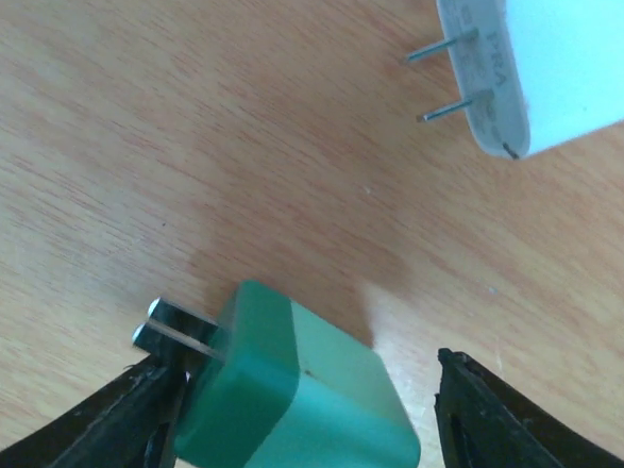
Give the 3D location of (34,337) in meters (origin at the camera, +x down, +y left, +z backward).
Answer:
(0.028, 0.074, -0.109)

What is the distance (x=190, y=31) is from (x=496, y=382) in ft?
0.320

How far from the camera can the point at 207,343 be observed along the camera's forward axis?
103mm

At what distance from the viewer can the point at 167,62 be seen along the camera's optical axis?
9.5cm

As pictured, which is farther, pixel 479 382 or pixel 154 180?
pixel 154 180

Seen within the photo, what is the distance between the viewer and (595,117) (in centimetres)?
8.0

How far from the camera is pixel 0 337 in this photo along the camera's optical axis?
10.8 centimetres

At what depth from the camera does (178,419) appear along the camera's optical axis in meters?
0.087

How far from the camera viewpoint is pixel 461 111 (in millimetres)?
104

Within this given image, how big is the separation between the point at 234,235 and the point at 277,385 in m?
0.044

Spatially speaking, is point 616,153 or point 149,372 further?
point 616,153

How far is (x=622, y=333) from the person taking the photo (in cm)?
12.5

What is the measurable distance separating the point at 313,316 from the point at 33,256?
7.3 cm

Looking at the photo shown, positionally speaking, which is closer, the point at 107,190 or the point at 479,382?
the point at 479,382

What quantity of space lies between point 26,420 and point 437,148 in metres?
0.135

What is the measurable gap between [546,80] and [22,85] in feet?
0.367

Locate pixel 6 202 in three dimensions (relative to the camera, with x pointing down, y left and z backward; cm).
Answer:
(-0.8, 7.5, -10.0)

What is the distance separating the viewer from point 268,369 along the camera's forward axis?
7.5cm

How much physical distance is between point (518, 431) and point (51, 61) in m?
0.118

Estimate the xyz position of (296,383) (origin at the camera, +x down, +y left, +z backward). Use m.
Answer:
(0.027, 0.003, -0.075)

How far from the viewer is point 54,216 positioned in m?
0.102
